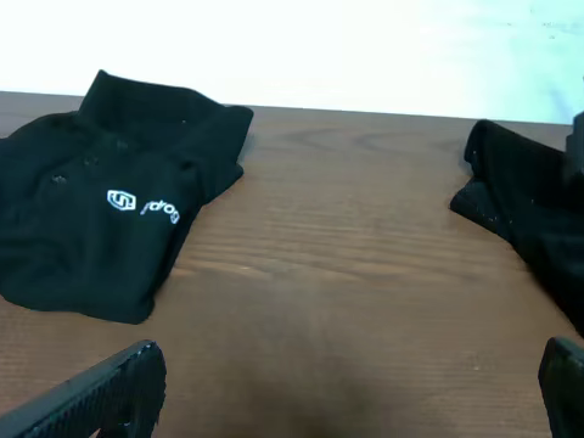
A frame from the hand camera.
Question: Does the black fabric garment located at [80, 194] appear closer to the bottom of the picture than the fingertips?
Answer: No.

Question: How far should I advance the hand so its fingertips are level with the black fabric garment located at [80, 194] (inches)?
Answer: The approach-axis offset between the TCP and the black fabric garment located at [80, 194] is 9.0in.

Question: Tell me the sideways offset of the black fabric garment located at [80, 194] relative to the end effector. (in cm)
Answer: The lateral move that lines the hand up with the black fabric garment located at [80, 194] is 21.9cm to the left.

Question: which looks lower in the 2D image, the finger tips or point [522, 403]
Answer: In the 2D image, point [522, 403] appears lower than the finger tips.

